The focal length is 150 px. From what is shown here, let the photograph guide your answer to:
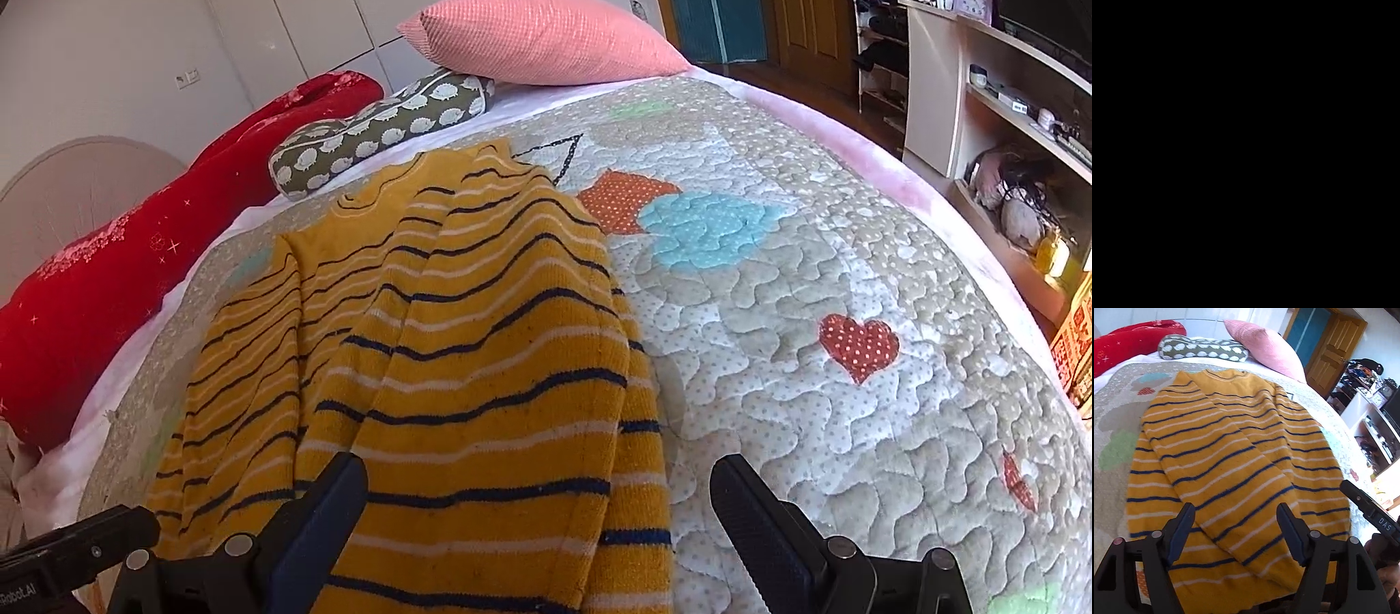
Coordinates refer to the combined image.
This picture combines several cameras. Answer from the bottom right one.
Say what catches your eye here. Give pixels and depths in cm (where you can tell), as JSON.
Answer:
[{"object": "pink pillow", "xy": [1265, 352], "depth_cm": 50.6}, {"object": "quilted bedspread", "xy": [1095, 454]}, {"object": "spotted green bolster", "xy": [1201, 350], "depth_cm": 46.8}, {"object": "red blanket", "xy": [1095, 352]}]

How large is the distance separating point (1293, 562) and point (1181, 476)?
17.1 centimetres

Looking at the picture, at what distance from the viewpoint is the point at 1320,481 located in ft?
0.75

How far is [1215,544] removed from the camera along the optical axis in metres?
0.14

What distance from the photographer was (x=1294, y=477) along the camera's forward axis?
222 mm

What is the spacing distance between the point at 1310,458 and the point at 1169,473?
0.790ft

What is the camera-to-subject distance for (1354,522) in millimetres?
217

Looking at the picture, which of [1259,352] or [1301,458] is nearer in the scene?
[1301,458]

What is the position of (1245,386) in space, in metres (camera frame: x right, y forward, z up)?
(0.000, 0.358, 0.203)

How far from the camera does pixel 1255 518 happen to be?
6.13 inches

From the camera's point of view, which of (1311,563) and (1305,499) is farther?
(1305,499)

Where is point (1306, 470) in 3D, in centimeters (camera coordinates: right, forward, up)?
(10.5, 24.0, -1.7)

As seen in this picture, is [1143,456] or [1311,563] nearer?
[1311,563]

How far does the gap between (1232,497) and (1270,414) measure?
19.0cm

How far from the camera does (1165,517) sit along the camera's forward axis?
0.446 ft

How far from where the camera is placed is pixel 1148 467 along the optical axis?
16.6 centimetres

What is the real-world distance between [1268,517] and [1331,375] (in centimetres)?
280.7

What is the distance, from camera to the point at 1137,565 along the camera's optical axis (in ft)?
0.31
